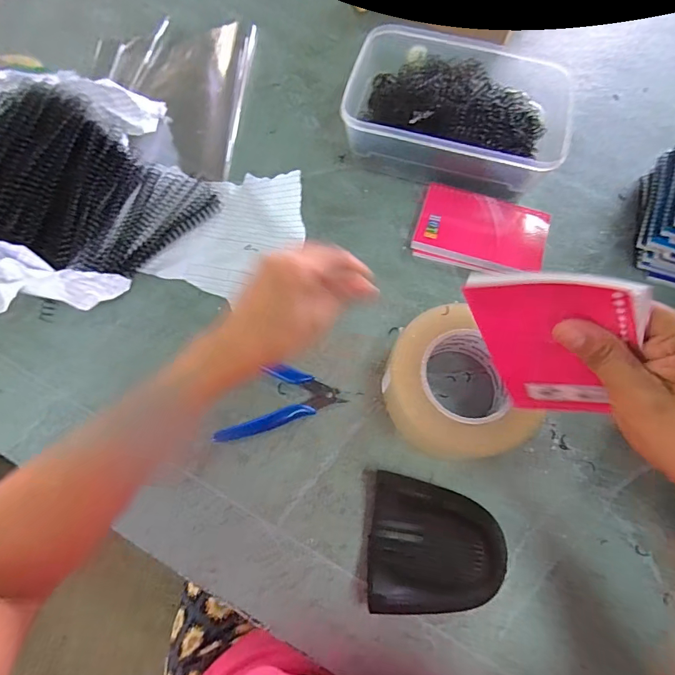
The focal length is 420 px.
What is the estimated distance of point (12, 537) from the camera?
23.9cm

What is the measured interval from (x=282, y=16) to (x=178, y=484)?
2.082 ft

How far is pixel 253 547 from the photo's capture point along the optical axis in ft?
1.141

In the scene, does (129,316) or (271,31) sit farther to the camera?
(271,31)

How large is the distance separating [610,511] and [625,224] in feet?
1.023

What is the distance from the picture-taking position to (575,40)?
24.31 inches

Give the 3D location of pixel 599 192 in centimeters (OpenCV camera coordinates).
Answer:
(30.5, -16.8, 49.4)

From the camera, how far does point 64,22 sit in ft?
1.922

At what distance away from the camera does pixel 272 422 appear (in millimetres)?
380

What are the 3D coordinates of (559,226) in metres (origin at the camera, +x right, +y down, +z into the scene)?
(0.244, -0.122, 0.467)

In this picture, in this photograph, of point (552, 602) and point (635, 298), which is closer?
point (635, 298)

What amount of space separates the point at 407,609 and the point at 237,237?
0.369 meters

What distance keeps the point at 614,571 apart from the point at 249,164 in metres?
0.535

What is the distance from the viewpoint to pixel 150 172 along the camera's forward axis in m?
0.476

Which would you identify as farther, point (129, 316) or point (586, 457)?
point (129, 316)

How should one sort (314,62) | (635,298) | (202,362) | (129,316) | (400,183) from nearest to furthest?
(635,298) → (202,362) → (129,316) → (400,183) → (314,62)

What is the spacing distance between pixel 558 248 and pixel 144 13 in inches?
25.16

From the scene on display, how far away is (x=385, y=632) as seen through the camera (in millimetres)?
326

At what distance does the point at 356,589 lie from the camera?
338 millimetres

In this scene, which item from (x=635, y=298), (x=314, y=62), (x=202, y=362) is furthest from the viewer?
(x=314, y=62)

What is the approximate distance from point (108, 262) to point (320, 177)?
24.7 cm

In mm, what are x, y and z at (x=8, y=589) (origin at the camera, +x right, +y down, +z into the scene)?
(-188, 143, 242)

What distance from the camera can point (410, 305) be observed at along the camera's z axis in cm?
43.3
